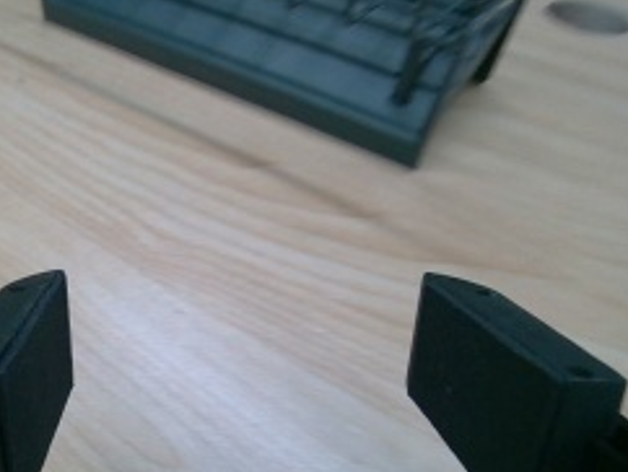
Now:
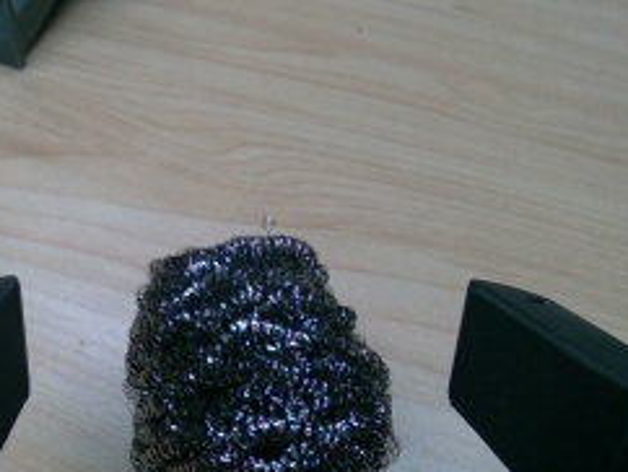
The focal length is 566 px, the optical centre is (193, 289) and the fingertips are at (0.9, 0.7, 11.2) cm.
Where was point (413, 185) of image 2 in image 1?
out of view
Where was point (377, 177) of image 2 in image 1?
out of view
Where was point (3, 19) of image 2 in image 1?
[411, 121]
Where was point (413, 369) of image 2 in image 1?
out of view
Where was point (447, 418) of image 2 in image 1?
out of view
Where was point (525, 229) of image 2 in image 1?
out of view
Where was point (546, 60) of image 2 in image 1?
out of view
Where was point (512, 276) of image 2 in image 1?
out of view
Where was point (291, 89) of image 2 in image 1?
out of view
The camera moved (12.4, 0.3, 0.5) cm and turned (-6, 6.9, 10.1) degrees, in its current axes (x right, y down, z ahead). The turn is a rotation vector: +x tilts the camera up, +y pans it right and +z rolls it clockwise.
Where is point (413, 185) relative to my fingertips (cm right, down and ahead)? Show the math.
Same point in image 1: out of view, so can't triangulate
Depth ~ 19.7 cm
Right of the camera = (x - centre x) * depth / focal length = (413 - 193) * 19.7 / 566 = 7.7 cm
Down from the camera = (y - centre y) * depth / focal length = (185 - 289) * 19.7 / 566 = -3.6 cm
Offset = (right, down, depth) - fingertips = (7.7, -3.6, 19.7) - (0.9, 0.7, 11.2) = (6.8, -4.3, 8.5) cm
Is that point where the fingertips would close? no
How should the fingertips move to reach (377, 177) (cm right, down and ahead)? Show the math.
Same point in image 1: out of view, so can't triangulate
Depth ~ 19.8 cm
Right of the camera = (x - centre x) * depth / focal length = (377 - 193) * 19.8 / 566 = 6.4 cm
Down from the camera = (y - centre y) * depth / focal length = (177 - 289) * 19.8 / 566 = -3.9 cm
Offset = (right, down, depth) - fingertips = (6.4, -3.9, 19.8) - (0.9, 0.7, 11.2) = (5.5, -4.6, 8.6) cm
Is that point where the fingertips would close? no
